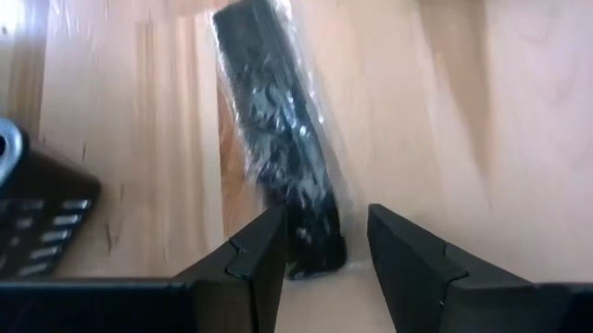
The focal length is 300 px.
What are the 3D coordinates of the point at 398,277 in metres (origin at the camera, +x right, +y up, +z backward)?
(0.026, -0.028, -0.077)

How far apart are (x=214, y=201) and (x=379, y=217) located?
7.0 cm

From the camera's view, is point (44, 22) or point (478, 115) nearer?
point (478, 115)

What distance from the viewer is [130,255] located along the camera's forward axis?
12.8 cm

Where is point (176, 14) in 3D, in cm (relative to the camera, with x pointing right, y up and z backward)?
(-6.2, 7.9, -15.1)

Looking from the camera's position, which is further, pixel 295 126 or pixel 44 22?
pixel 44 22

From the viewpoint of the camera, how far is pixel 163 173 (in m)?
0.133

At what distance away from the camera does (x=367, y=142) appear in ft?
0.423

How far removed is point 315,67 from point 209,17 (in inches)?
2.40

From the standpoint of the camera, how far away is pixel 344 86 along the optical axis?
0.134 meters

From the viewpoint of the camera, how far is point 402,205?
0.124 meters

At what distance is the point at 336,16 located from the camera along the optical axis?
14.2 centimetres

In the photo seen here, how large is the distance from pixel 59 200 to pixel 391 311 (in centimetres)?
12.1

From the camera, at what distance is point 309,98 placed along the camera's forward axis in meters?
0.132

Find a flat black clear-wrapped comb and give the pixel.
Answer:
[277, 139]

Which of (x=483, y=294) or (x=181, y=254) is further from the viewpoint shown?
(x=181, y=254)

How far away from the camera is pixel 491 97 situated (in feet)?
0.429

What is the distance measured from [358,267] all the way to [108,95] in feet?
0.462
